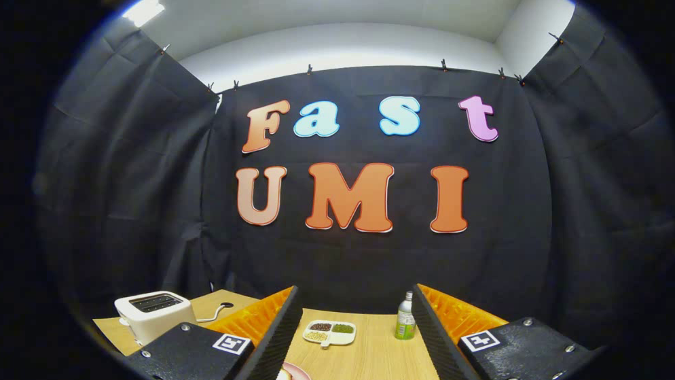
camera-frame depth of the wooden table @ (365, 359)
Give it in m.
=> 0.406 m
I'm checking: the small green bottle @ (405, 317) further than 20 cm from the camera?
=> yes
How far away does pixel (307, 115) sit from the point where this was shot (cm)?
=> 111.8 cm
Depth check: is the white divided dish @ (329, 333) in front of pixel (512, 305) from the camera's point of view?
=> yes
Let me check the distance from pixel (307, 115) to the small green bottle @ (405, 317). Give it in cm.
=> 111.2 cm
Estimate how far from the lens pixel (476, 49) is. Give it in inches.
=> 44.9 in
